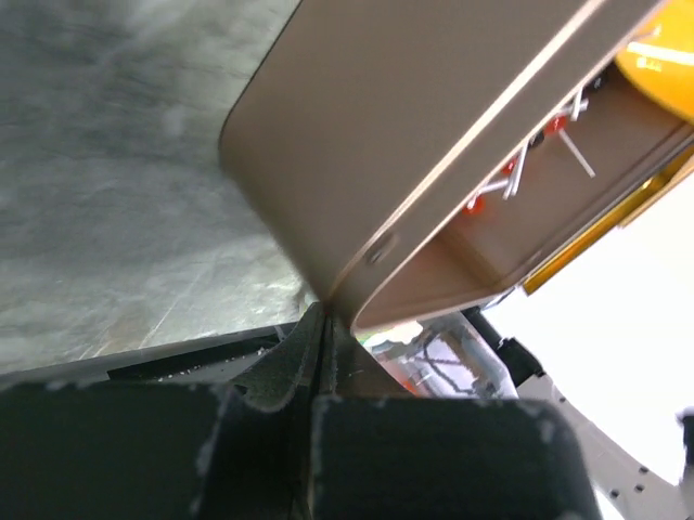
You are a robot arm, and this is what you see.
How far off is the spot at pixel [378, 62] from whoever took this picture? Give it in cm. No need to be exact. 9
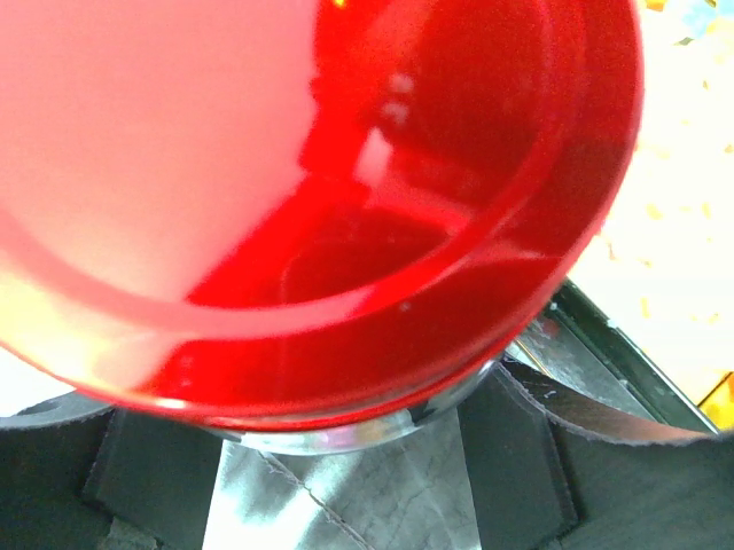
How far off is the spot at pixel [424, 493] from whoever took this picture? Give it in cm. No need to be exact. 3
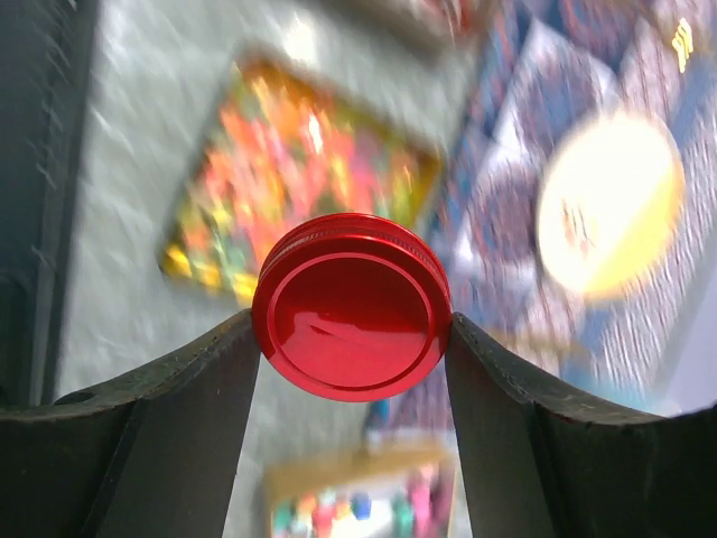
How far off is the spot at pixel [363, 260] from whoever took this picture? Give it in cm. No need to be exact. 13
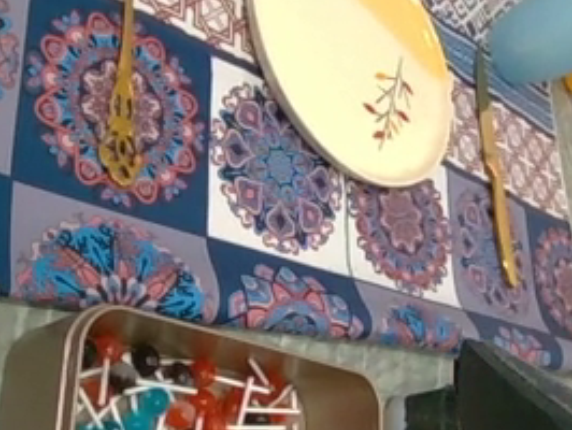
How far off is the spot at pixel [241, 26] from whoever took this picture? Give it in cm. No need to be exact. 53
